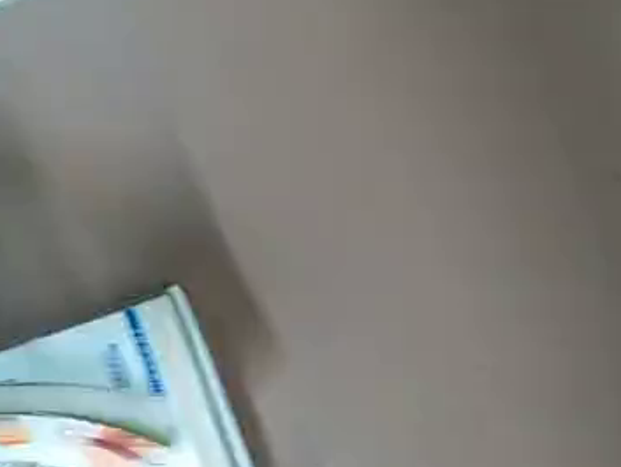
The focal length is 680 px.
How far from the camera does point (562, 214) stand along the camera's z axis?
43.7 cm

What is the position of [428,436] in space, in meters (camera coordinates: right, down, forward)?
(0.083, 0.143, 0.469)

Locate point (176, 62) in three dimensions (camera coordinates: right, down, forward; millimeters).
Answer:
(-94, -122, 506)

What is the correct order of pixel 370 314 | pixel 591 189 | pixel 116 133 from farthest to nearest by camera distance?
pixel 116 133
pixel 370 314
pixel 591 189

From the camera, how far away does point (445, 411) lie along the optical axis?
46.5cm

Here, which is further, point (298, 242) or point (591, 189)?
point (298, 242)

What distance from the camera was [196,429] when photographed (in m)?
0.47

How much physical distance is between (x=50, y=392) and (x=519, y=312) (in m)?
0.33

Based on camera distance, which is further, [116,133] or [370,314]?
[116,133]

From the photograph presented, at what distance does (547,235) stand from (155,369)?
279mm

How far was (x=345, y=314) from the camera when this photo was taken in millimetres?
481

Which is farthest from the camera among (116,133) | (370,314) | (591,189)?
(116,133)

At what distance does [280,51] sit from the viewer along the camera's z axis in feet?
1.59

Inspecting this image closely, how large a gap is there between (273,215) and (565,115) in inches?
8.28

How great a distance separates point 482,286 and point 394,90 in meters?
0.14

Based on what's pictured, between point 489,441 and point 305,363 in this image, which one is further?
point 305,363

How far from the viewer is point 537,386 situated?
44.6 centimetres

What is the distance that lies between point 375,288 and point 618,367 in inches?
6.77

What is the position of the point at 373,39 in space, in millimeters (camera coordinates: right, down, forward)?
(44, -131, 466)

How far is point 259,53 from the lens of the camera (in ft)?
1.60

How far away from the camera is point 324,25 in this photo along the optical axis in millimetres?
475

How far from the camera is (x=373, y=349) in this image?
47.7cm

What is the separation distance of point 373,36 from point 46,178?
0.887ft
